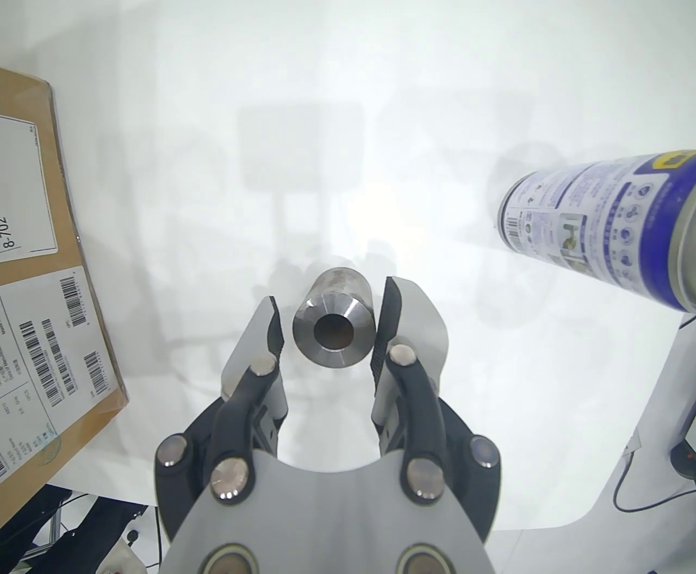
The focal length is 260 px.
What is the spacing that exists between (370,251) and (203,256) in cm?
10.7

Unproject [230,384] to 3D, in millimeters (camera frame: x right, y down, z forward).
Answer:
(-35, 29, 85)

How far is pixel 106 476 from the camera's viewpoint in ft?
0.858

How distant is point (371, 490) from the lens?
6.1 cm

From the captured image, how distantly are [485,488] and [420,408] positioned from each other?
23 mm

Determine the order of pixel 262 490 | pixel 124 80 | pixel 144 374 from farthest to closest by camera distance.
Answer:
pixel 144 374
pixel 124 80
pixel 262 490

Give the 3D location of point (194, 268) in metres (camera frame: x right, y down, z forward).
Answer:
(-0.096, -0.015, 0.171)

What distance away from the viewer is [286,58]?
0.420 ft

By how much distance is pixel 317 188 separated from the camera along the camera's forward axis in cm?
14.8

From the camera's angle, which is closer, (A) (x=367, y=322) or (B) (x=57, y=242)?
(A) (x=367, y=322)

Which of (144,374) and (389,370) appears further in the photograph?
(144,374)

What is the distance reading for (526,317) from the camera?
16.3 centimetres

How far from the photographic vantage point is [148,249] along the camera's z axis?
0.554 ft

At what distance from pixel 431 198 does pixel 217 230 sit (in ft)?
0.425

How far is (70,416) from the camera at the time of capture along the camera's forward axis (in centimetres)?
17.1

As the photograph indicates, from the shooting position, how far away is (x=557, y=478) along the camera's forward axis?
205mm

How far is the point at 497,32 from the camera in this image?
0.117m

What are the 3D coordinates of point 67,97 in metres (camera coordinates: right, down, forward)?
(-0.166, -0.121, 0.140)

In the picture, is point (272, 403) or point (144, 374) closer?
point (272, 403)

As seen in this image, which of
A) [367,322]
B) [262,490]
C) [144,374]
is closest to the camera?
[262,490]

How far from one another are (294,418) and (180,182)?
18.5cm

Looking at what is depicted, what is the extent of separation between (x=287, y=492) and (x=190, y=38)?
209mm

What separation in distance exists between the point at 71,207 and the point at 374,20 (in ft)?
0.704
